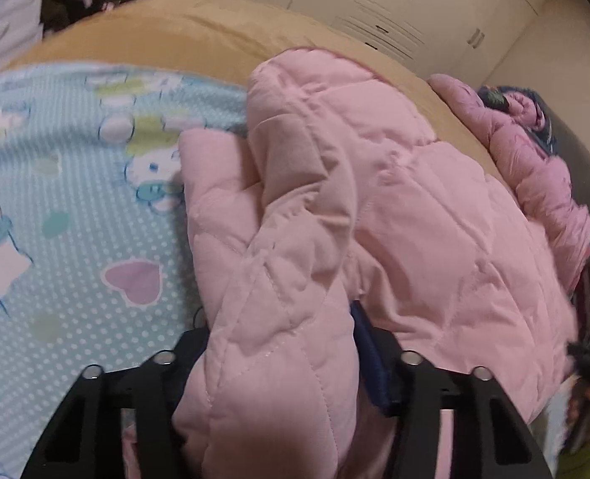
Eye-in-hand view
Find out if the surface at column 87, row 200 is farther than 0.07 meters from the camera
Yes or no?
yes

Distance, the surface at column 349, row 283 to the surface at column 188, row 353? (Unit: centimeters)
7.5 centimeters

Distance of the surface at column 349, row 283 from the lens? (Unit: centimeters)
11.6 centimeters

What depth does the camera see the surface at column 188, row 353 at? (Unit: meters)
0.075 meters

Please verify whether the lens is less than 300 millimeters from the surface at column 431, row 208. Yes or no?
yes

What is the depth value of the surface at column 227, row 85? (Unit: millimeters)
235 millimeters

